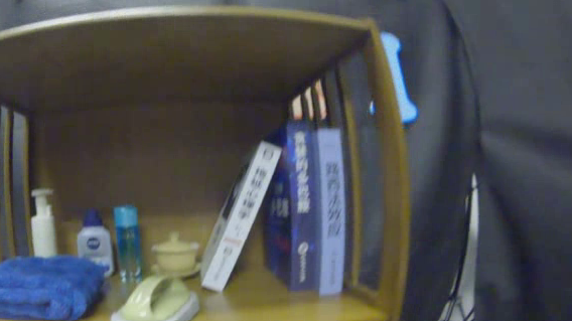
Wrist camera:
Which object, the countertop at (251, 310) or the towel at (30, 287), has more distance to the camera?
countertop

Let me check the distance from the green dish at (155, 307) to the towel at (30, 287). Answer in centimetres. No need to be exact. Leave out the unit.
15

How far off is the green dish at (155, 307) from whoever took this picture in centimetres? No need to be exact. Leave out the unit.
28

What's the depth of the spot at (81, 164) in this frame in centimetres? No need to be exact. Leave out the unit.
56

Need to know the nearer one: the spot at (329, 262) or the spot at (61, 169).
spot at (329, 262)

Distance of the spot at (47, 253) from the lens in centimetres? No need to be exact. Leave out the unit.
43

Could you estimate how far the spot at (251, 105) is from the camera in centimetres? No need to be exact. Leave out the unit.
68

